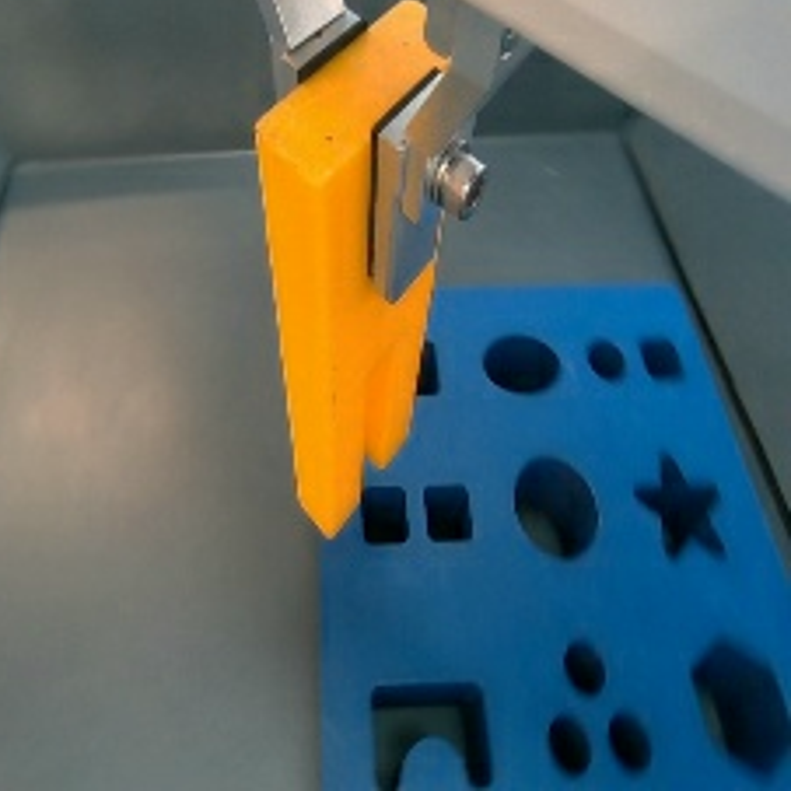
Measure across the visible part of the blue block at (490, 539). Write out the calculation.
Physical size ≈ 22.2 cm
Edges: (334, 539), (771, 539)
Size in pixels = 771 − 334 = 437 px
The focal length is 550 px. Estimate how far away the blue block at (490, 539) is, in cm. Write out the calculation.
Depth = focal length × physical size / size in pixels = 550 × 22.2 / 437 = 27.9 cm
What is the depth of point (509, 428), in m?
0.301
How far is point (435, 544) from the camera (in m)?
0.272
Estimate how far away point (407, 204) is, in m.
0.120
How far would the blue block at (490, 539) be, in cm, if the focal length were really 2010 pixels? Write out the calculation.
Depth = focal length × physical size / size in pixels = 2010 × 22.2 / 437 = 102.1 cm
